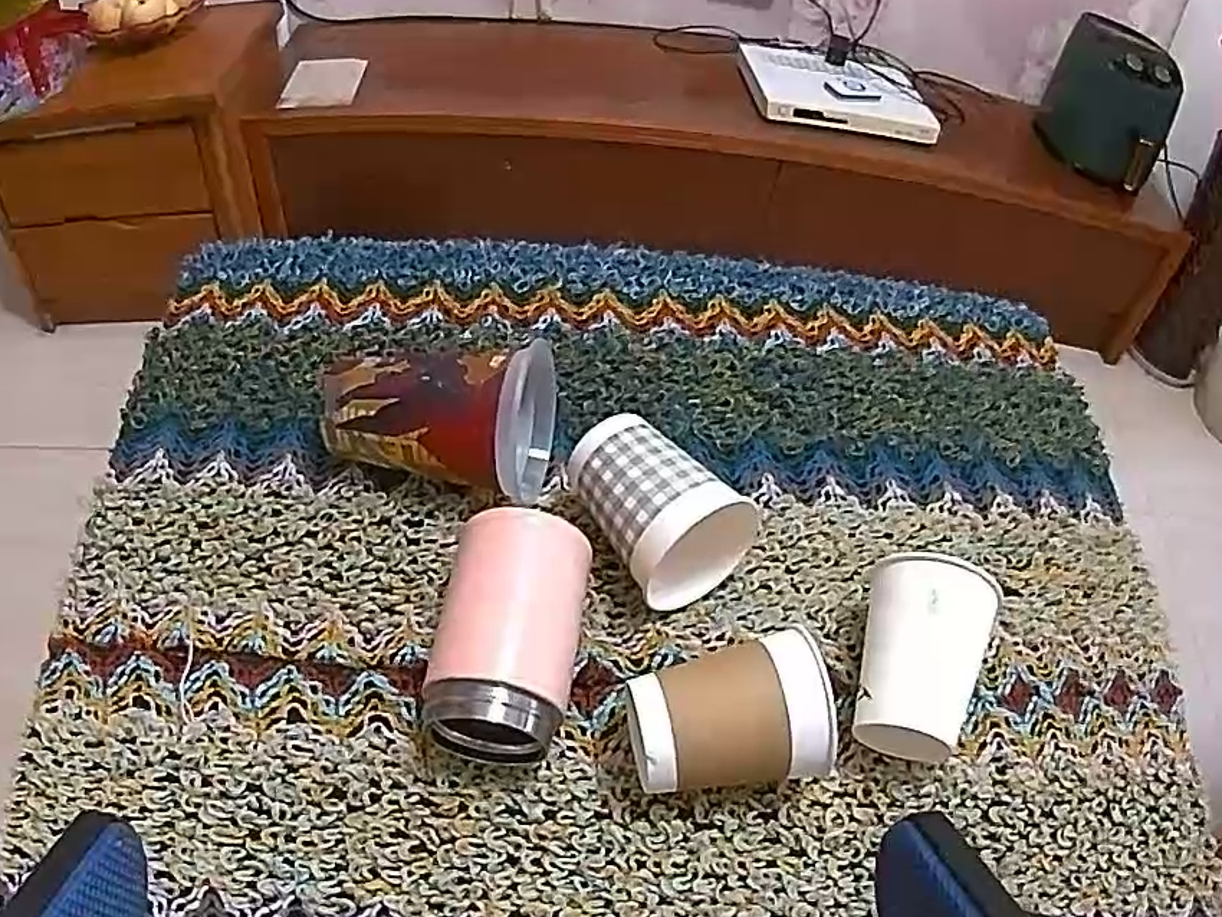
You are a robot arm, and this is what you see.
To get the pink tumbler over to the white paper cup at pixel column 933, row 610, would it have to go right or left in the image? right
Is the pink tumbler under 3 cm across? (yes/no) no
